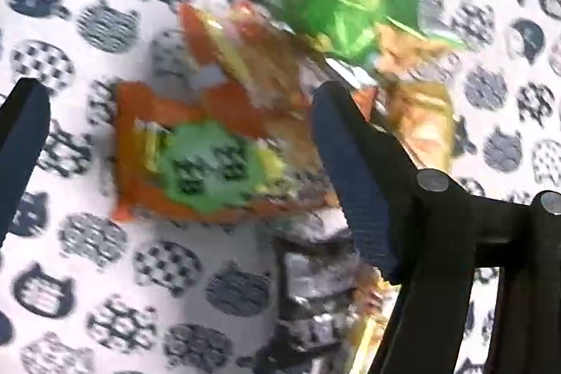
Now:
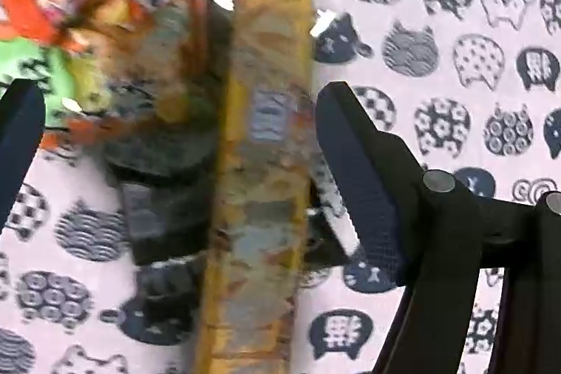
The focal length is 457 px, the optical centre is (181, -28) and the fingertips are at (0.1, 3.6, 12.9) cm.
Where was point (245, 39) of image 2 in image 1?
[408, 143]
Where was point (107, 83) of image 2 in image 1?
[293, 172]
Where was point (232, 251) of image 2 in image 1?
[381, 311]
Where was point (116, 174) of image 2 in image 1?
[277, 244]
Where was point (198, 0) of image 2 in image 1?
[367, 103]
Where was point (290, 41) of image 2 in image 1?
[436, 145]
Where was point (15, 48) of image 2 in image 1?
[209, 133]
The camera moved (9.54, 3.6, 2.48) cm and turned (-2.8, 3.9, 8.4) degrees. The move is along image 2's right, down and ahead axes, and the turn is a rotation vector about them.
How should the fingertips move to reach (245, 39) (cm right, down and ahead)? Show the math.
Match in image 1: (408, 143)
Lens distortion: too large to triangulate
Depth ≈ 21.0 cm
Right of the camera = (x - centre x) × depth / focal length = (245 - 181) × 21.0 / 457 = 2.9 cm
Down from the camera = (y - centre y) × depth / focal length = (39 - (-28)) × 21.0 / 457 = 3.1 cm
From the fingertips = (right, down, depth) - fingertips = (2.9, 3.1, 21.0) - (0.1, 3.6, 12.9) = (2.8, -0.5, 8.1) cm
If I closed now, would that point be between the fingertips? no
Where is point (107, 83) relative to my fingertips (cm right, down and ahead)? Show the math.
Match in image 1: (293, 172)
Lens distortion: too large to triangulate
Depth ≈ 21.3 cm
Right of the camera = (x - centre x) × depth / focal length = (107 - 181) × 21.3 / 457 = -3.4 cm
Down from the camera = (y - centre y) × depth / focal length = (83 - (-28)) × 21.3 / 457 = 5.2 cm
From the fingertips = (right, down, depth) - fingertips = (-3.4, 5.2, 21.3) - (0.1, 3.6, 12.9) = (-3.5, 1.6, 8.4) cm
If I closed now, would that point be between the fingertips? no
